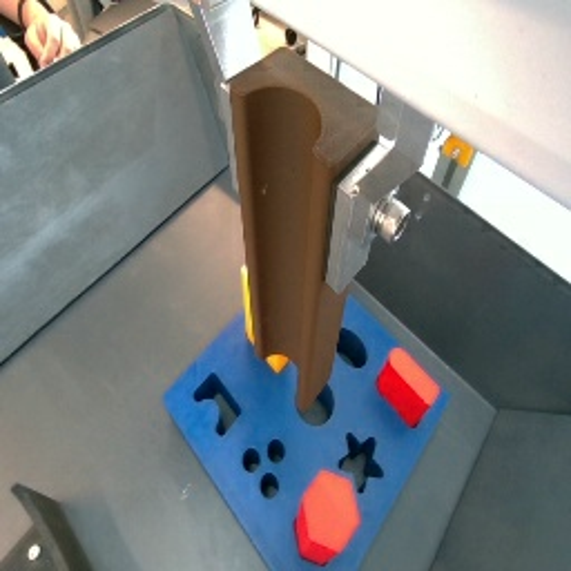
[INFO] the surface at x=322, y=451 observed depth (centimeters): 36.1
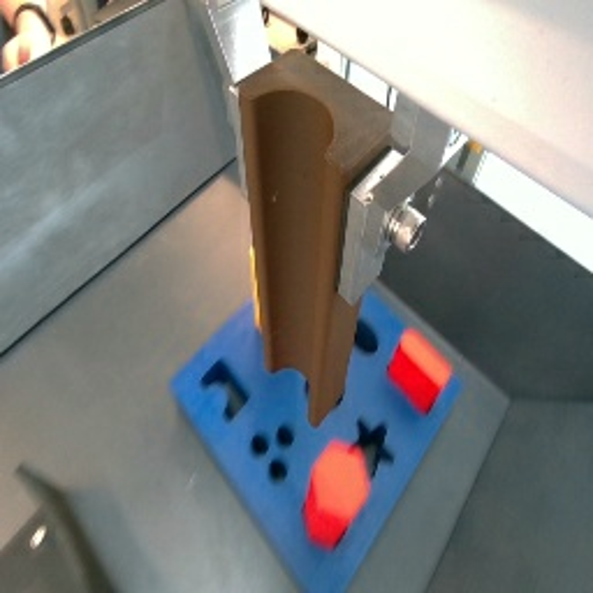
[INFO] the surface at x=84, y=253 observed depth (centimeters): 49.7
